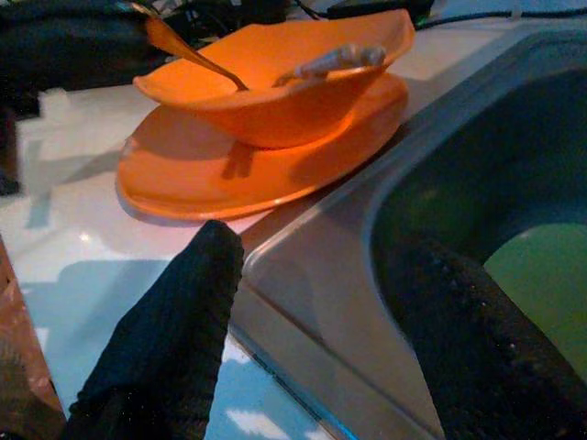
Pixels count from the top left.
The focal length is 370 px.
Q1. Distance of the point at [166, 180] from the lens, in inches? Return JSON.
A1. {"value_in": 10.4}

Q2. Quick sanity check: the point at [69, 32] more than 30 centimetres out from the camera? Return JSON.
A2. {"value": false}

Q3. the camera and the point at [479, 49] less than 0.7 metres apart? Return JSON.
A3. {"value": true}

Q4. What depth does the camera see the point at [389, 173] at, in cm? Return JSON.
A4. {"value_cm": 23.2}

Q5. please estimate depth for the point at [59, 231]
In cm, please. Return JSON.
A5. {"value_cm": 25.4}

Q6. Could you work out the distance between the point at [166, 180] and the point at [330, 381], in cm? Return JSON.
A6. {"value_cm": 18.9}

